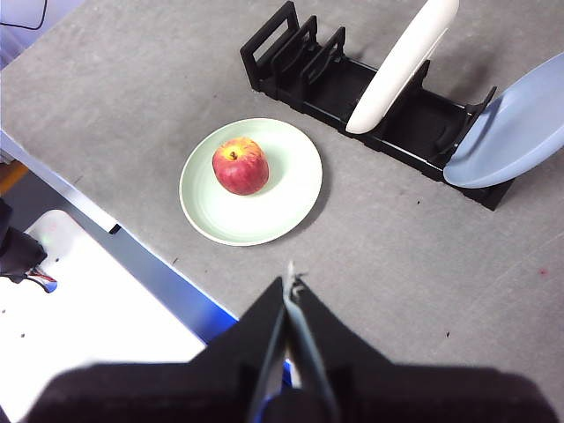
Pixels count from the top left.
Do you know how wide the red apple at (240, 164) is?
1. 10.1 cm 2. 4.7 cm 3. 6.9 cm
3
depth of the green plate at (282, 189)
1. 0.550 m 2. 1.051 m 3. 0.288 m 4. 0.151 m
1
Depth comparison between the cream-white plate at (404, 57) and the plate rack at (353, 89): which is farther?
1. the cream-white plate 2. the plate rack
2
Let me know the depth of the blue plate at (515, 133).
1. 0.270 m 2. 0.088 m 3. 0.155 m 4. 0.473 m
4
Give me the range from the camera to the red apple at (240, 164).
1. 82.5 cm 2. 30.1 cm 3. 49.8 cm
3
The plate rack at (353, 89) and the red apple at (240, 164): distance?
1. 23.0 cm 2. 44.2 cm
1
